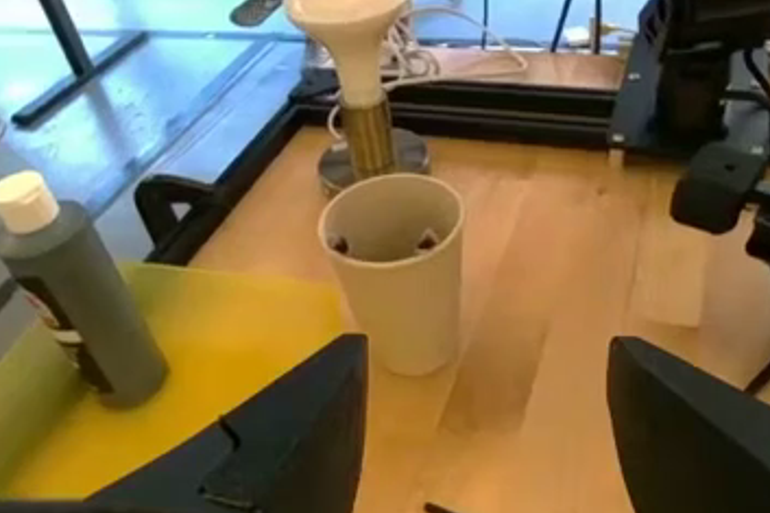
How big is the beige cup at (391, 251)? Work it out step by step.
Actual size ≈ 12.1 cm
Opposite edges: (391, 175), (391, 370)
Size in the image = 370 - 175 = 195 px
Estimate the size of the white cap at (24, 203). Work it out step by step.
Actual size ≈ 3.2 cm
Opposite edges: (9, 175), (38, 229)
Size in the image = sqrt((38 - 9)^2 + (229 - 175)^2) = 61 px
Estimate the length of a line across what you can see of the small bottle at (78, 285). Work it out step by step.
Actual size ≈ 4.6 cm
Opposite edges: (39, 312), (112, 264)
Size in the image = sqrt((112 - 39)^2 + (312 - 264)^2) = 87 px
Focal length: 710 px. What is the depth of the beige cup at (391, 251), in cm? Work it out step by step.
Distance from the camera = focal length * actual size / size in the image = 710 * 12.1 / 195 = 44.1 cm
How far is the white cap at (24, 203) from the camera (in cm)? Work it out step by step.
Distance from the camera = focal length * actual size / size in the image = 710 * 3.2 / 61 = 37.2 cm
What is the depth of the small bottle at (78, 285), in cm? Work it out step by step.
Distance from the camera = focal length * actual size / size in the image = 710 * 4.6 / 87 = 37.5 cm
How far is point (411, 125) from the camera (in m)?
0.666
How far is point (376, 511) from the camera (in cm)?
38.2
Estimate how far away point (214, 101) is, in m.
2.571
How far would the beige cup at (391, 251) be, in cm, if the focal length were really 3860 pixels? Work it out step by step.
Distance from the camera = focal length * actual size / size in the image = 3860 * 12.1 / 195 = 239.5 cm
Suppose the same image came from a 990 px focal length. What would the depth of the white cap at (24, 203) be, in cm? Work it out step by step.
Distance from the camera = focal length * actual size / size in the image = 990 * 3.2 / 61 = 51.9 cm
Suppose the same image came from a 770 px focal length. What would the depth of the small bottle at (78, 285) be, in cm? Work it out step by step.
Distance from the camera = focal length * actual size / size in the image = 770 * 4.6 / 87 = 40.7 cm
